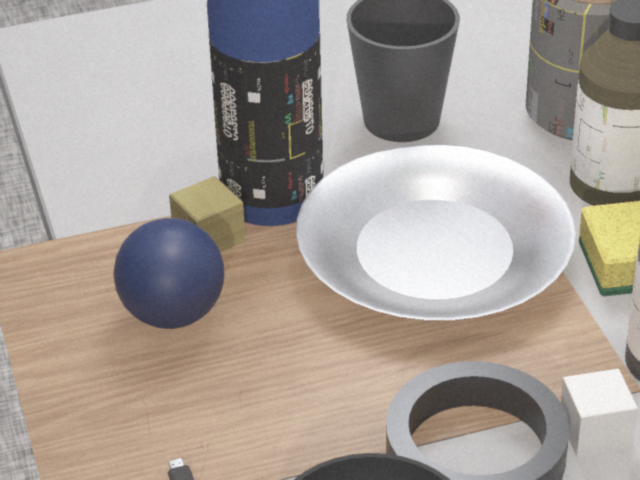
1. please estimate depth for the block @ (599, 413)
The camera is 94.2 centimetres from the block @ (599, 413).
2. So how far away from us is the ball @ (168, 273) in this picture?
I'd say 100.4 centimetres.
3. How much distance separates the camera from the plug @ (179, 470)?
That's 95.0 centimetres.
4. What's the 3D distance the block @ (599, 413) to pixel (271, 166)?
Looks like 27.7 centimetres.
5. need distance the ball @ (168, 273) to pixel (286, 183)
Somewhere around 13.2 centimetres.
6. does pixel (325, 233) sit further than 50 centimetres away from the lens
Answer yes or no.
yes
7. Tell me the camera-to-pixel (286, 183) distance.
Somewhere near 110.4 centimetres.
